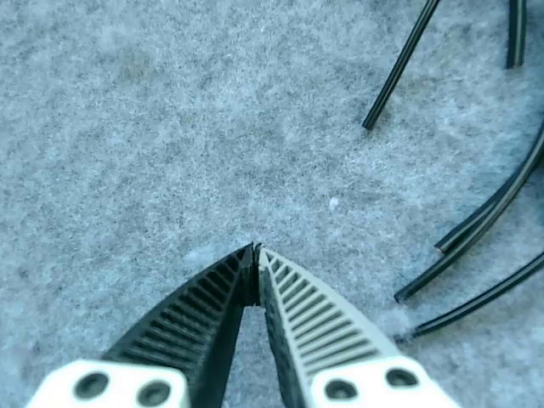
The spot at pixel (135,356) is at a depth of eight centimetres.
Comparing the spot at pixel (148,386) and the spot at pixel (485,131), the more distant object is the spot at pixel (485,131).
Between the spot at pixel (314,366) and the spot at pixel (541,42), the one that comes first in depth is the spot at pixel (314,366).
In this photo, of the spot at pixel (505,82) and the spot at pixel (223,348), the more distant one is the spot at pixel (505,82).
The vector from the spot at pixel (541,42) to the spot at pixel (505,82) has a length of two centimetres.
